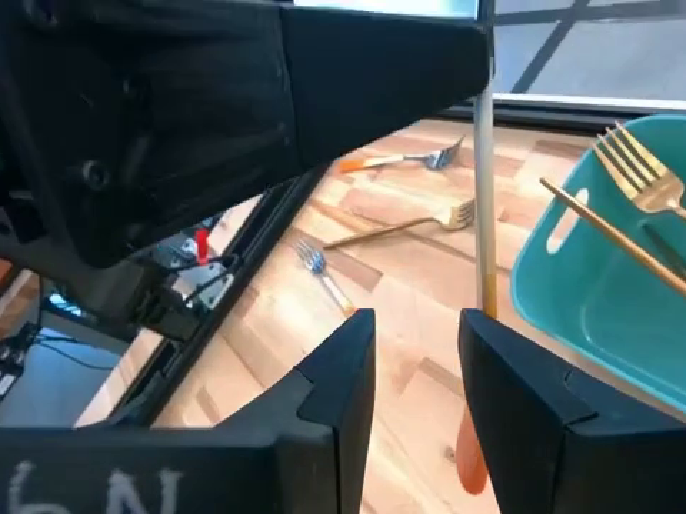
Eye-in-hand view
1. Range to point <245, 93>? I need it in cm.
8.5
2. I need the depth offset of point <279, 207> relative to point <660, 217>, please. I need it in cm.
33.2
3. If I'm looking through this camera, how far away is point <339, 339>? I need it in cm.
8.7
4. How far does the camera sit from point <52, 314>? I need it in cm.
147.0
5. How far are point <52, 314> and point <245, 93> from each other? I need it in cm.
163.7
6. Is point <150, 96> less than 5cm out from the lens?
No
